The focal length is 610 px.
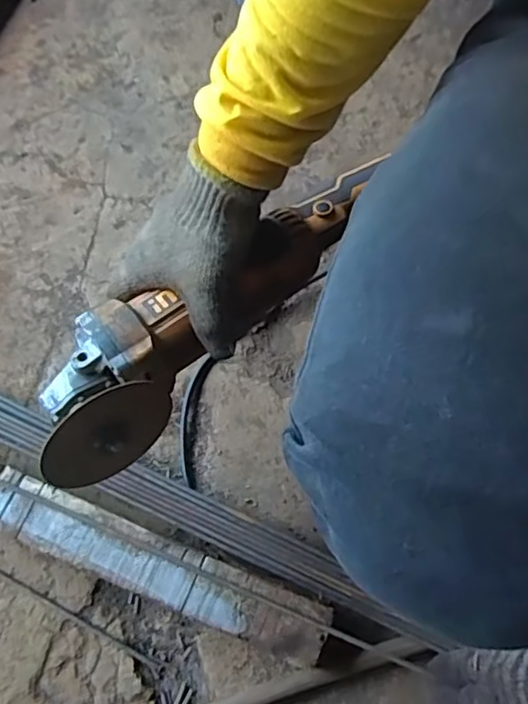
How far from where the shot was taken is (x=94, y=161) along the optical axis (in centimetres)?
71.4

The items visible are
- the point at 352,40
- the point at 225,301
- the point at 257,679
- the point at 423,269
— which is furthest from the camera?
the point at 257,679

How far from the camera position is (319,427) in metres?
0.213

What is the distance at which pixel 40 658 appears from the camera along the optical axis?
550mm

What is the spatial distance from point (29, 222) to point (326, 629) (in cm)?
52.9

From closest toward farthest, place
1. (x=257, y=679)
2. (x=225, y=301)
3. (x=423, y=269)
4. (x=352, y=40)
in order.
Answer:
(x=423, y=269) < (x=352, y=40) < (x=225, y=301) < (x=257, y=679)

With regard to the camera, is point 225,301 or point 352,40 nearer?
point 352,40

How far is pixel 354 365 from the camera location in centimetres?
20.6

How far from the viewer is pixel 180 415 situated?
24.78 inches

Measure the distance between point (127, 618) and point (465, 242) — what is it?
0.507m

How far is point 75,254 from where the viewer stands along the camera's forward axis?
0.679m

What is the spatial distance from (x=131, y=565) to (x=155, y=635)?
9.0 centimetres

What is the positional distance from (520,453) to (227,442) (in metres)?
0.466

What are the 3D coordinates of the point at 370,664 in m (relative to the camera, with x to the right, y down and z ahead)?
(0.099, 0.292, 0.529)

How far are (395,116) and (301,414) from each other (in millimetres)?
584

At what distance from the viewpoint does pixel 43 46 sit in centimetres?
76.7

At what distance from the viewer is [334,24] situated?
35.6cm

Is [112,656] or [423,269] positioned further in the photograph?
[112,656]

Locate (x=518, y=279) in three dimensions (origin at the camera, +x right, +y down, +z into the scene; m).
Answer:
(0.077, -0.020, 0.189)

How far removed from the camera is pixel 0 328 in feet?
2.151

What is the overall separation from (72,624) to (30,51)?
2.152 ft

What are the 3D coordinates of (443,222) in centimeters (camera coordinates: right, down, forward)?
(6.2, -4.2, 21.5)
